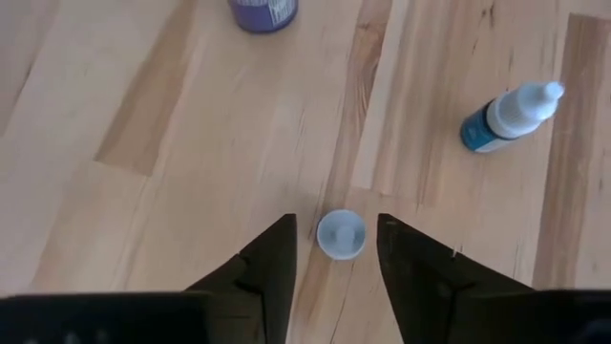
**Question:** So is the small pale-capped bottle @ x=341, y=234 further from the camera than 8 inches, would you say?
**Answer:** no

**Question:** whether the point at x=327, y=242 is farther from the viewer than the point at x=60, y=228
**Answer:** no

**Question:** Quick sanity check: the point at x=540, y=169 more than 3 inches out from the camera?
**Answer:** yes

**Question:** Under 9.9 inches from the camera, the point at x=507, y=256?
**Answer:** yes

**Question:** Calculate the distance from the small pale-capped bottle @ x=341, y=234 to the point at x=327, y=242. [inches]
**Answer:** 0.2 inches

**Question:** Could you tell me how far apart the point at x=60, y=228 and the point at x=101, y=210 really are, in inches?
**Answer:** That's roughly 0.8 inches.

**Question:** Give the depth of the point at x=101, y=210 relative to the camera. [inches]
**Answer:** The point at x=101, y=210 sits about 5.8 inches away.

